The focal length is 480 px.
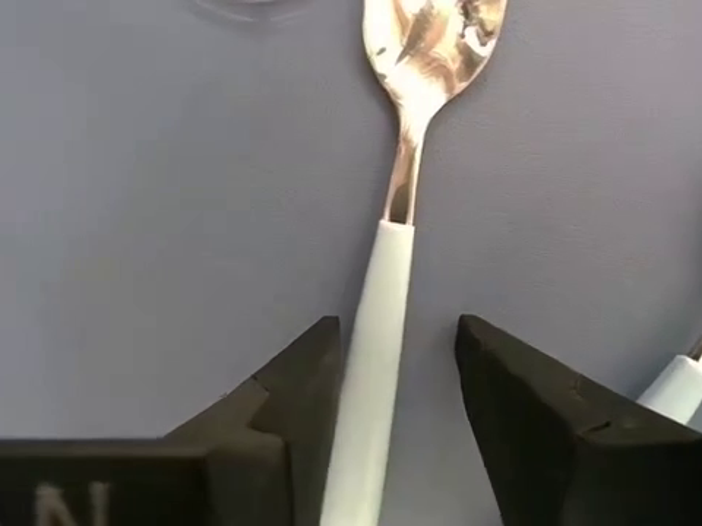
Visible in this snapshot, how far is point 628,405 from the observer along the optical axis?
66 mm

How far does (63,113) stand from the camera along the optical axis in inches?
4.39

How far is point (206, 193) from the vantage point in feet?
0.36

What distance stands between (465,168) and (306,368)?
0.06m

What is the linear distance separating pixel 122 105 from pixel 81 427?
0.08 meters

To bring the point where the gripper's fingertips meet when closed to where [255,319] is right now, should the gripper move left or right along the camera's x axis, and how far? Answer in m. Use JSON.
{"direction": "left", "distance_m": 0.036}

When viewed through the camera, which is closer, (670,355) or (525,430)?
(525,430)

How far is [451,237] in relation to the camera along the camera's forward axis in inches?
4.16

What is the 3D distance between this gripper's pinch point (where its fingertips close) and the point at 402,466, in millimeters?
30

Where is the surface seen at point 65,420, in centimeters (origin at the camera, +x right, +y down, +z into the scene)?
(-7.0, 3.8, 11.7)

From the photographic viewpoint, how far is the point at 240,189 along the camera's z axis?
0.11 metres

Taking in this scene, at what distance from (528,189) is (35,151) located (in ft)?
0.37

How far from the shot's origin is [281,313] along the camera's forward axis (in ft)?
0.36

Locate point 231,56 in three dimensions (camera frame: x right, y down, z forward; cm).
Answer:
(-2.7, -4.7, 10.7)

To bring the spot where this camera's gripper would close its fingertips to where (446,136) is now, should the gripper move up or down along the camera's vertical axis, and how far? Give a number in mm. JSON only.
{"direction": "up", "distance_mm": 46}

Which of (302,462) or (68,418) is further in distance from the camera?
(68,418)

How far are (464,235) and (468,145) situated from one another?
0.065 ft

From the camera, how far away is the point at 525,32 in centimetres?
10.1

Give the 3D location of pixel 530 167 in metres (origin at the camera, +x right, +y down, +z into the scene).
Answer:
(0.039, -0.021, 0.103)

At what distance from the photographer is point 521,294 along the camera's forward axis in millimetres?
105

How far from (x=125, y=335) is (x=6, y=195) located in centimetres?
4.4

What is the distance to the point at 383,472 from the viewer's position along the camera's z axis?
10.6 centimetres

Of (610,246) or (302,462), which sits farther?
(610,246)

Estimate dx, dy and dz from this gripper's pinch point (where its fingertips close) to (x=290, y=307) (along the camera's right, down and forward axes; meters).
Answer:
(-0.027, -0.007, 0.001)
